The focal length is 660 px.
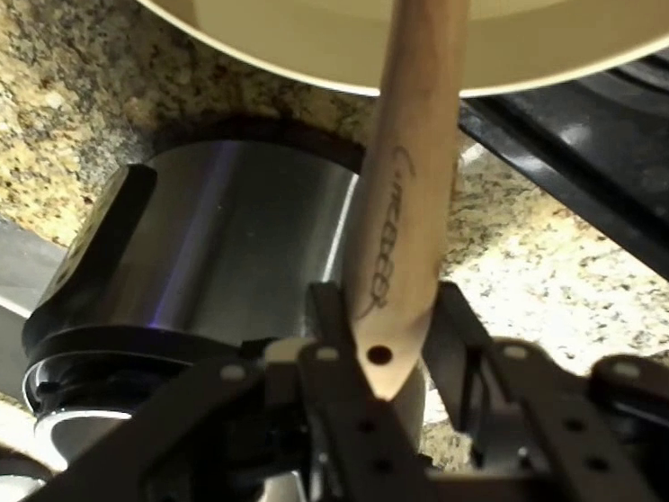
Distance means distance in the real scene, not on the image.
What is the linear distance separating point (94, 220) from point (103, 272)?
42 mm

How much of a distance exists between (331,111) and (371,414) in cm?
33.4

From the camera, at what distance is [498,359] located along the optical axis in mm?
133

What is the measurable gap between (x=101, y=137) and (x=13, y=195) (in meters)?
0.138

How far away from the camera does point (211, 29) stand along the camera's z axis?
24.2 centimetres

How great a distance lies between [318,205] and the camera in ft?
1.230

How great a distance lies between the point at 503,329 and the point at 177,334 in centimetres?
33.0

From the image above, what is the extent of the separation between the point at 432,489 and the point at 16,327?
1122mm

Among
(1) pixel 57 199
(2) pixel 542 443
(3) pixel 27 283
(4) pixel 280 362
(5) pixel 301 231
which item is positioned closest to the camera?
(2) pixel 542 443

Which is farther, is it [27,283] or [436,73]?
[27,283]

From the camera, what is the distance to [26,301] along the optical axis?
1.039 metres

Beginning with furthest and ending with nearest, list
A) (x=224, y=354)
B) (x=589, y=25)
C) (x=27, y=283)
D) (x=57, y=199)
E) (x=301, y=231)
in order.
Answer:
(x=27, y=283) > (x=57, y=199) > (x=301, y=231) > (x=224, y=354) > (x=589, y=25)

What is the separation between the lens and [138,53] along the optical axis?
408 millimetres

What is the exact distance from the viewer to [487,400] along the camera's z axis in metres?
0.135

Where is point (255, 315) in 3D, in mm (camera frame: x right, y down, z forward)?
(-39, 32, 323)

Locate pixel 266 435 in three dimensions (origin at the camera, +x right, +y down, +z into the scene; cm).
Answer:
(-1.2, 3.4, 11.9)

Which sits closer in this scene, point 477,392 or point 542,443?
point 542,443

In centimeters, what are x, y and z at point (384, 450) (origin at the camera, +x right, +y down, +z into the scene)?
(0.7, 2.8, 9.3)

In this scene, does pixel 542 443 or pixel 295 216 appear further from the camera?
pixel 295 216

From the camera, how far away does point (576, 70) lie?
0.739 ft

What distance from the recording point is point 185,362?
295mm

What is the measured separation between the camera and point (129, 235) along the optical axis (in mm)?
361

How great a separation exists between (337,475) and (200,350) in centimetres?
22.1
